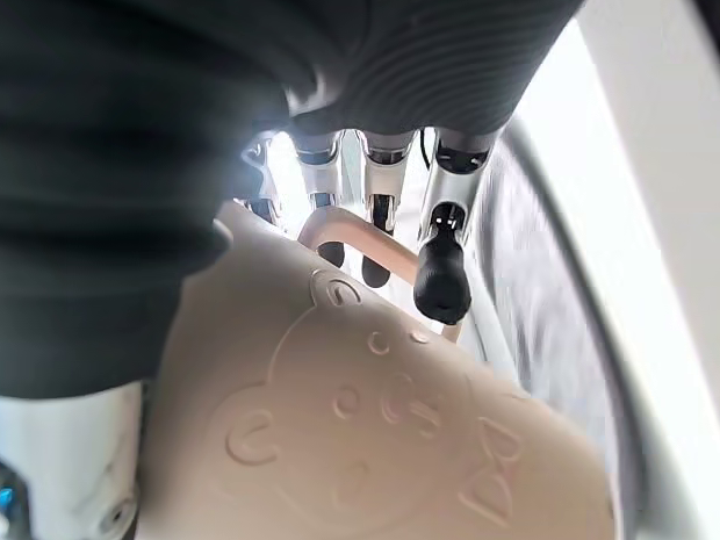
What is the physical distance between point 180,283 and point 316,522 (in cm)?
5.2

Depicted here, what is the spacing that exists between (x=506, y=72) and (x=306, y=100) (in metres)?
0.039

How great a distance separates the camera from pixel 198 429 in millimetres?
70

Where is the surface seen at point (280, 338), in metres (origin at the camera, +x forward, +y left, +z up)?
(0.081, 0.018, -0.015)

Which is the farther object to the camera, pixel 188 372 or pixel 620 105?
pixel 620 105

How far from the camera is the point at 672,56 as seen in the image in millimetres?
166

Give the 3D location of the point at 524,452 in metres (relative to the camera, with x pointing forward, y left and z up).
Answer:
(0.095, -0.042, -0.047)

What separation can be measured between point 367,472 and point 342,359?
0.077 feet

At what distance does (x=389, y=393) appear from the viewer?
84mm

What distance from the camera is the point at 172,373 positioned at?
0.073 meters

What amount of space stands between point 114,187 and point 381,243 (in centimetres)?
10.8

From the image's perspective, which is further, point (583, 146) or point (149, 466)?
point (583, 146)

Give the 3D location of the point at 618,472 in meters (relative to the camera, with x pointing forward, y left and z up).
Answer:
(0.198, -0.138, -0.108)

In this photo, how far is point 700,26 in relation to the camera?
0.165 meters

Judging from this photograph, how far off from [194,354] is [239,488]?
0.090 ft

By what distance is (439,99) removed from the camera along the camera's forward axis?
0.254 ft

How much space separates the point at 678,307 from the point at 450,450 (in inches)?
5.18

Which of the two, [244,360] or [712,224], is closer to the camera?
[244,360]

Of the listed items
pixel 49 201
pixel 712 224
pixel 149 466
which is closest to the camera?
pixel 49 201

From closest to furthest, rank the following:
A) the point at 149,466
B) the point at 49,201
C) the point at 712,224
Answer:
the point at 49,201 → the point at 149,466 → the point at 712,224

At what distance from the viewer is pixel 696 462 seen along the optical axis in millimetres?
147

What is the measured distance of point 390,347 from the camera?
8.9cm

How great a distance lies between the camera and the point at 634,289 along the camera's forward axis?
169mm
